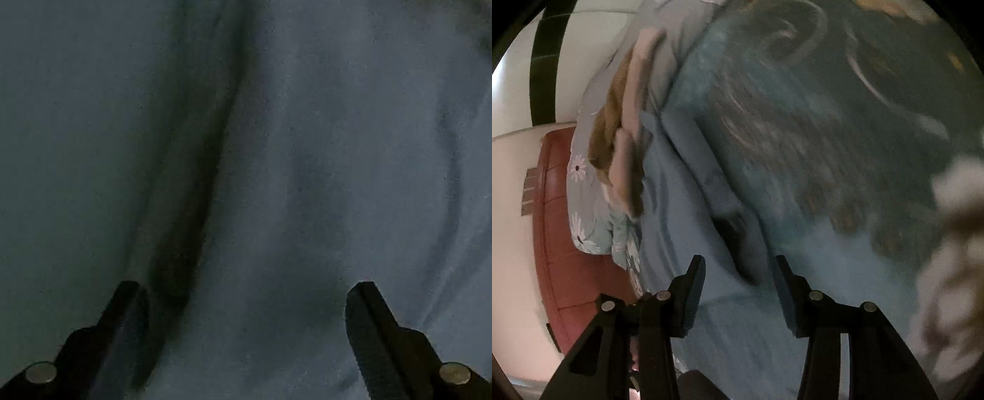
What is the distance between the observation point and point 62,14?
10.3 centimetres

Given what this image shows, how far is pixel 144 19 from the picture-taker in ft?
0.392

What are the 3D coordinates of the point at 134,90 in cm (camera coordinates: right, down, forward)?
(-3.3, -3.2, 12.2)

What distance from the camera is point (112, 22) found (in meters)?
0.113

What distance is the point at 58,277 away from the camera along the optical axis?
0.114 metres

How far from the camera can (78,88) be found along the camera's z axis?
0.110m

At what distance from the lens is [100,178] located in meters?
0.119

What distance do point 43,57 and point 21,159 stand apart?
2.8 centimetres

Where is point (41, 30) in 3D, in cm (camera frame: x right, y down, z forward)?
(-5.5, -4.5, 10.0)

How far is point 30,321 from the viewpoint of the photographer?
0.110m

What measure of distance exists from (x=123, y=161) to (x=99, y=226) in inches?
0.80

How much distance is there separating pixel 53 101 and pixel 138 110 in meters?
0.026

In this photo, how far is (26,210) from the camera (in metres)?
0.106

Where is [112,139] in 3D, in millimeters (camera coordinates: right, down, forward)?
(-38, -17, 120)

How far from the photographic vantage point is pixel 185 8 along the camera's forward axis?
12.7cm

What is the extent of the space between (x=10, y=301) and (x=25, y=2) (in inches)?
3.22

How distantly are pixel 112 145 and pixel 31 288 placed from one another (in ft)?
0.156

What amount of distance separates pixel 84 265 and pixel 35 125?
0.043 m
